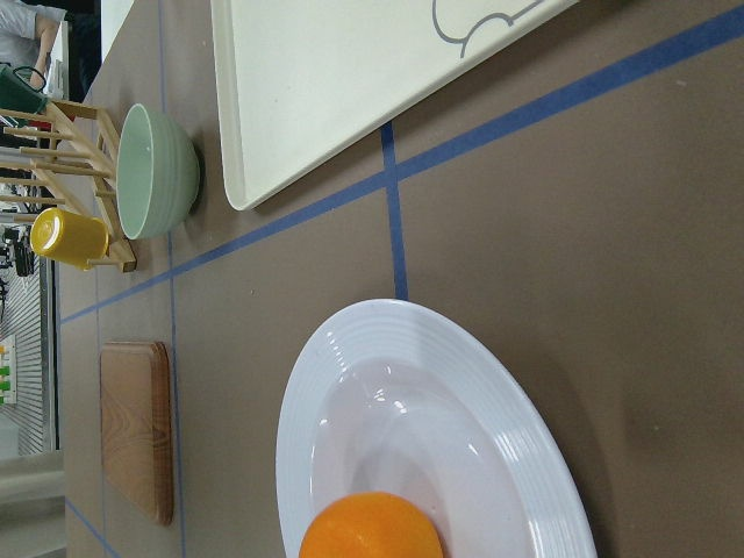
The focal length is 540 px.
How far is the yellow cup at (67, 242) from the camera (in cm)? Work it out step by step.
Actual size ≈ 6.5 cm
Edge pixels: (63, 261), (75, 214)
Size in the image = √((75 − 63)² + (261 − 214)²) = 49 px
Distance from the camera = focal length × actual size / size in the image = 540 × 6.5 / 49 = 71.6 cm
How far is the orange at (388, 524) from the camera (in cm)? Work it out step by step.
Actual size ≈ 6.0 cm
Edge pixels: (310, 524), (433, 524)
Size in the image = 433 − 310 = 123 px
Distance from the camera = focal length × actual size / size in the image = 540 × 6.0 / 123 = 26.3 cm
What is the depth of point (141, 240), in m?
0.725
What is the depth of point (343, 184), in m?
0.352
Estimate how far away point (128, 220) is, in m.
0.578
